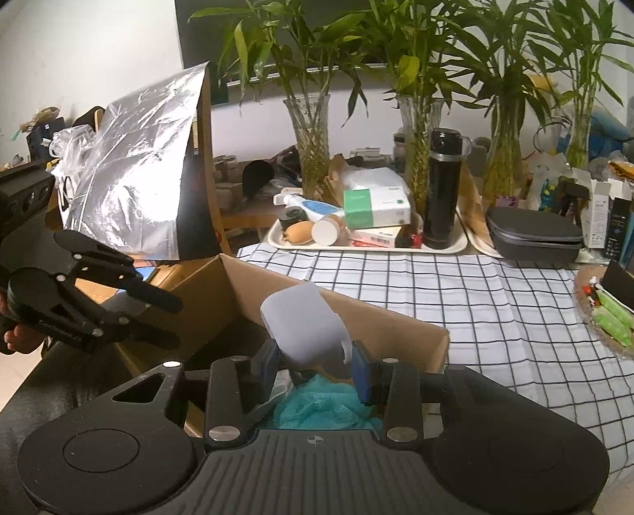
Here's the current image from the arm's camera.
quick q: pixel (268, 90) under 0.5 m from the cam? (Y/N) N
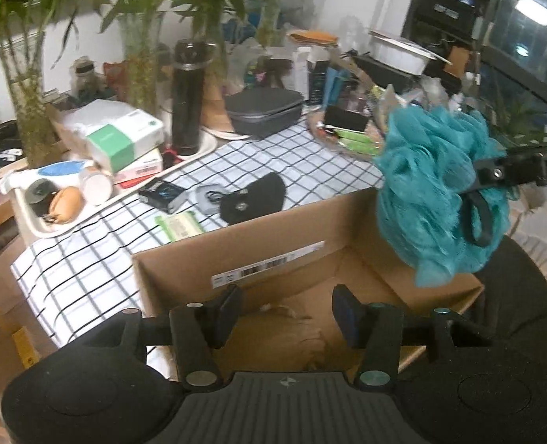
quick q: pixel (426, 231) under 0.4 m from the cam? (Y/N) Y
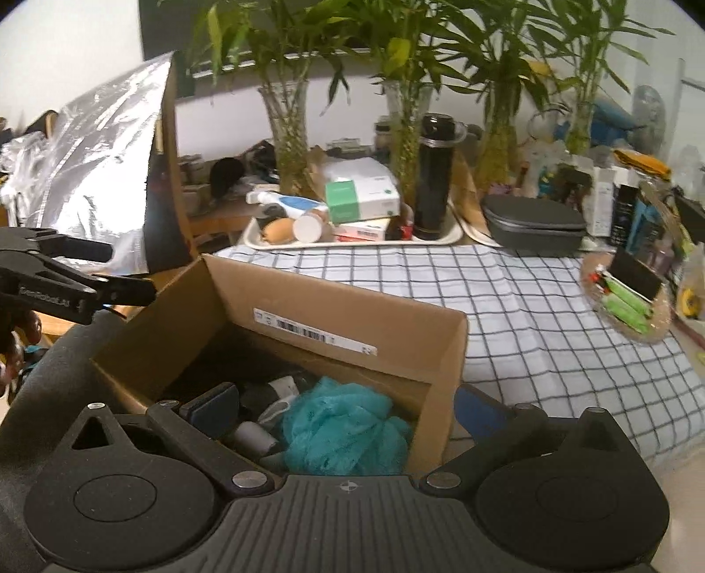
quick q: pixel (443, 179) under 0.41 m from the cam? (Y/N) N
